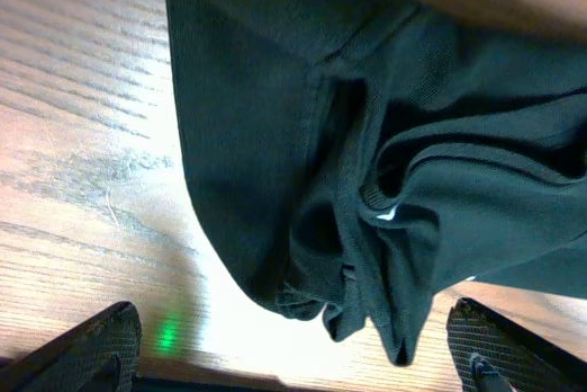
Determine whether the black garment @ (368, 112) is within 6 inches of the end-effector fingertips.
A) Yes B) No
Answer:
A)
